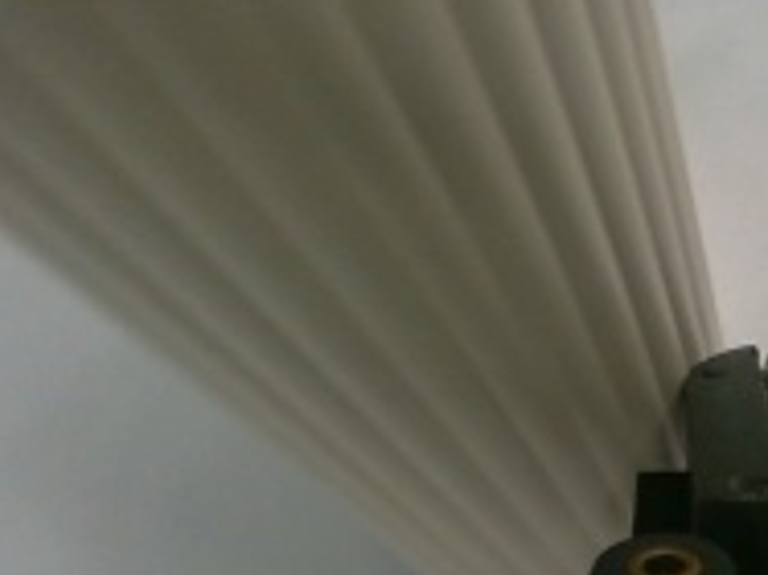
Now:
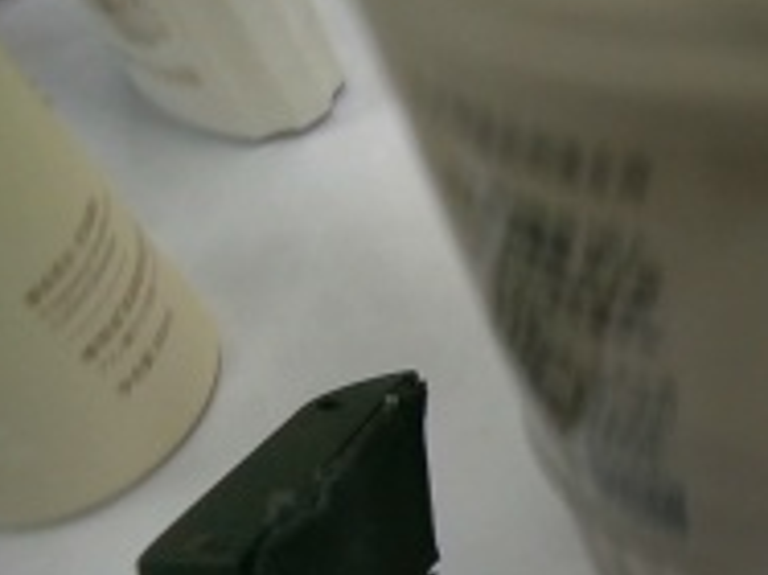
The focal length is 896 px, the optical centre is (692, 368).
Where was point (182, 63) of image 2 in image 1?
out of view
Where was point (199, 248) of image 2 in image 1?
out of view
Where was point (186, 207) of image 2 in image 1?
out of view
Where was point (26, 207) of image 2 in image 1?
out of view
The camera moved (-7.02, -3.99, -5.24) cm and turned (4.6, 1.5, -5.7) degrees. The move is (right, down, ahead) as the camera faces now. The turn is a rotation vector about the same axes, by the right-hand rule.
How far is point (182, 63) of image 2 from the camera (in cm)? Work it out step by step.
Match in image 1: out of view, so can't triangulate
Depth by eye ≈ 26.8 cm
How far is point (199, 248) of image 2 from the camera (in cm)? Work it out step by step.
Match in image 1: out of view, so can't triangulate
Depth by eye ≈ 26.7 cm
